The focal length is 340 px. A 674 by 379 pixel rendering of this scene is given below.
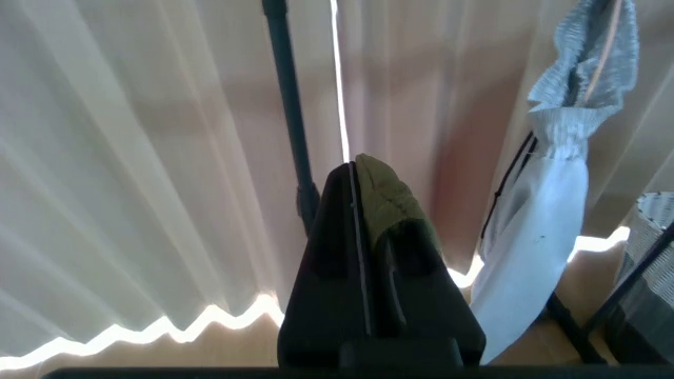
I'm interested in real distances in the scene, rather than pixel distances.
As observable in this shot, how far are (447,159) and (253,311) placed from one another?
0.854 meters

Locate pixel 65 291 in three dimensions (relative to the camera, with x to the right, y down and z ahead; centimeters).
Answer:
(-68.9, 26.3, 87.6)

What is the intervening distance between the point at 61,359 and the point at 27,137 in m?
0.937

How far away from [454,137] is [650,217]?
561 mm

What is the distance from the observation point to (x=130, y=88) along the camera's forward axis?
1.842 feet

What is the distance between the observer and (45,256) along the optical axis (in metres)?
0.771

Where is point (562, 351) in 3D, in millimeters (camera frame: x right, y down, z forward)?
(704, 493, 1028)

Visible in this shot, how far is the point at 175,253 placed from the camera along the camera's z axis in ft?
2.861

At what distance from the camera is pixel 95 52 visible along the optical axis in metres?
0.514

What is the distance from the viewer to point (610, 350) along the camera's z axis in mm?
1016

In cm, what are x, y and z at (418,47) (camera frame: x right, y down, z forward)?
(15.1, -24.9, 59.7)

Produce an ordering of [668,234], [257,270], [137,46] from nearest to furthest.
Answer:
[137,46], [668,234], [257,270]

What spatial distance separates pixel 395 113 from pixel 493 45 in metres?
0.212

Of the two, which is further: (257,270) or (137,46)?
(257,270)

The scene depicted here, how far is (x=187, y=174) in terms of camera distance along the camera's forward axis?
709 mm

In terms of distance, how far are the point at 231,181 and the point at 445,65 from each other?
0.491 metres

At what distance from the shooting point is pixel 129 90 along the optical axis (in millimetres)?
562

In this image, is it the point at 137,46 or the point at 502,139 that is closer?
the point at 137,46

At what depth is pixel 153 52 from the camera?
0.525 meters

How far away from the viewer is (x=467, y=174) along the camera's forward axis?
852 mm

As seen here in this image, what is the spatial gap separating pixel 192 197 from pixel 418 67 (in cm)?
54.1

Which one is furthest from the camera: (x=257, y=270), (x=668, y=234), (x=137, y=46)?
(x=257, y=270)
